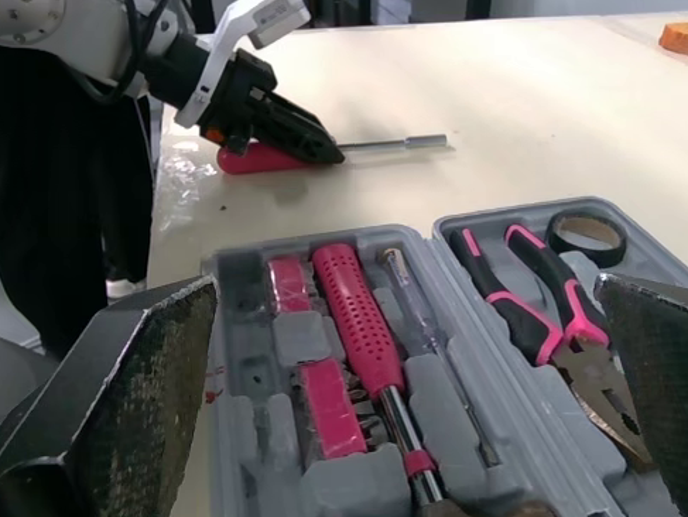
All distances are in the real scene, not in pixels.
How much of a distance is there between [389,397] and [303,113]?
9.60 inches

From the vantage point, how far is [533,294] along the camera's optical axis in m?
0.275

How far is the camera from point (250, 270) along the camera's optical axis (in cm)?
30.4

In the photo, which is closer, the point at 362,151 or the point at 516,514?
the point at 516,514

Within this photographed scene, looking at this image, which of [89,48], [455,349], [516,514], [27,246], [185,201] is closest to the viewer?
[516,514]

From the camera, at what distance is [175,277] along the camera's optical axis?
31.6cm

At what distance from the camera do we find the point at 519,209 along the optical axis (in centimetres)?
31.8

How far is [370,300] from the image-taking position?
0.891 feet

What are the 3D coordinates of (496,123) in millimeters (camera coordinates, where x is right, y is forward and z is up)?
(127, 462, 113)

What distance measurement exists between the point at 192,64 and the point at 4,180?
70.6 cm

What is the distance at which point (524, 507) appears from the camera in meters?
0.189

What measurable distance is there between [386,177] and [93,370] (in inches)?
13.52

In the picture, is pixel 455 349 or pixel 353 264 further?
pixel 353 264

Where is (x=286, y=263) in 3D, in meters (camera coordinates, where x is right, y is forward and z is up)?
(-0.031, 0.298, -0.002)

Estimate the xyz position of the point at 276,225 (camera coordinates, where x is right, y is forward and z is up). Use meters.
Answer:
(-0.043, 0.354, 0.021)

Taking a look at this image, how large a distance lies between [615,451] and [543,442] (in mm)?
27

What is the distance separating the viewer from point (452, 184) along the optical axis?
0.385m

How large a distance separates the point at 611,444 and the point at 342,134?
1.025ft

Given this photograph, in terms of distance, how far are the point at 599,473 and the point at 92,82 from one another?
1.241 feet

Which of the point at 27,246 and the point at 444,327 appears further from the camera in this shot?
the point at 27,246

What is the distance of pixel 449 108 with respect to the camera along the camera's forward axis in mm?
492

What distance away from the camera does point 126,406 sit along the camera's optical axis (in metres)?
0.065

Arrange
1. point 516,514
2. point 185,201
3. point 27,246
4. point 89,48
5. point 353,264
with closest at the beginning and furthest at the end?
point 516,514 < point 353,264 < point 89,48 < point 185,201 < point 27,246
